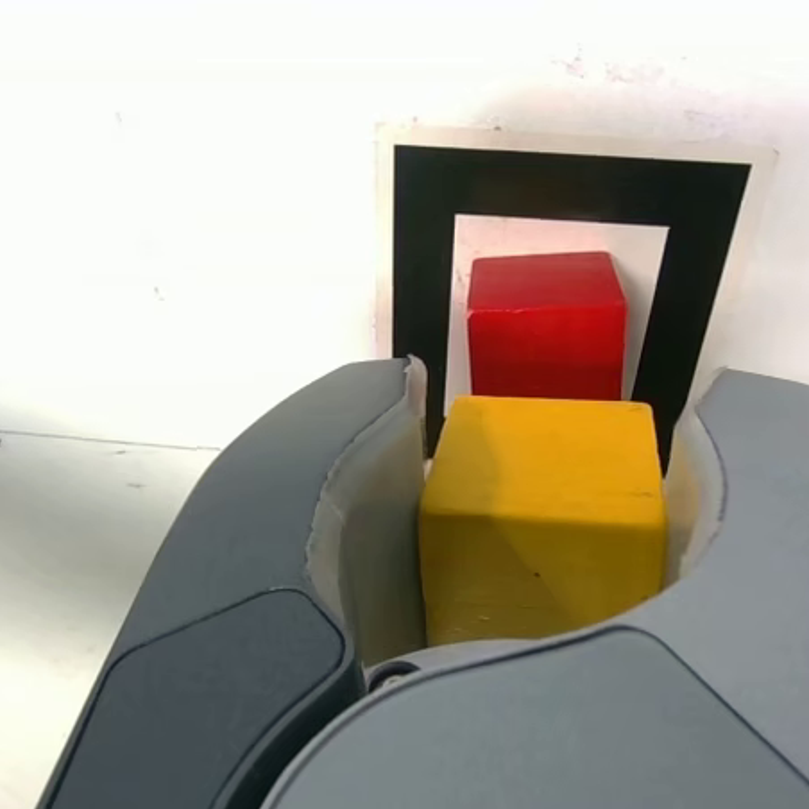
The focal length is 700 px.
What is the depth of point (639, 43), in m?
0.174
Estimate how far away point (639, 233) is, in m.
0.200
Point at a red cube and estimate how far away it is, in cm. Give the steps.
Location: (546, 323)
Opposite edges: (468, 325), (627, 325)
Span in pixels = 627 − 468 = 159 px
Real span ≈ 3.9 cm
Depth = focal length × real span / span in pixels = 700 × 3.9 / 159 = 17.2 cm
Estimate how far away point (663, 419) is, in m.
0.232
